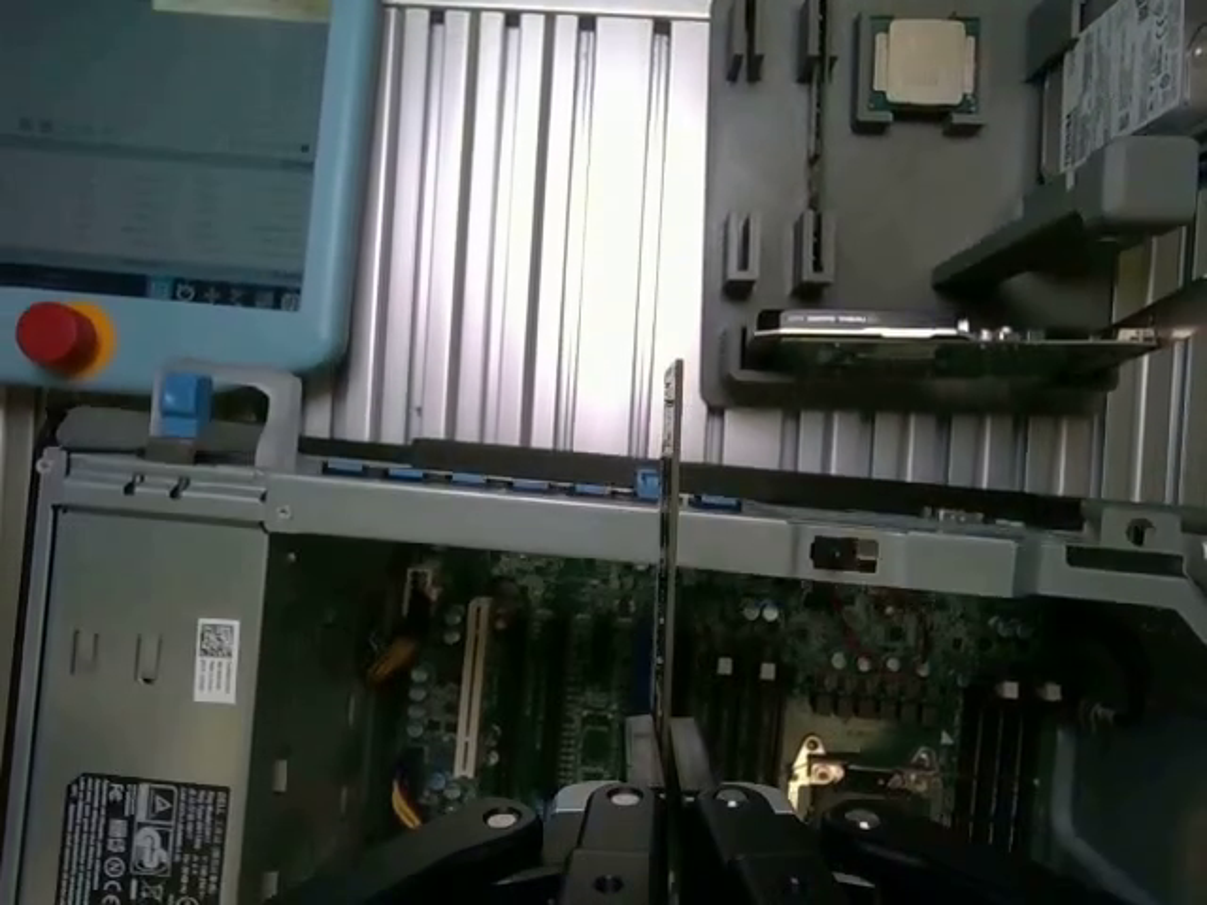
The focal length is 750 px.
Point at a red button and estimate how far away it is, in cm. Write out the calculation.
Position in the image: (57, 338)
Endpoints: (42, 366), (71, 309)
Size in the image = √((71 − 42)² + (366 − 309)²) = 64 px
Physical size ≈ 3.0 cm
Distance = focal length × physical size ÷ size in the image = 750 × 3.0 ÷ 64 = 35.2 cm
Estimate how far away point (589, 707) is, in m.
0.371
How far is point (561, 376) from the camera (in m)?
0.391
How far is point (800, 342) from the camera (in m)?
0.312
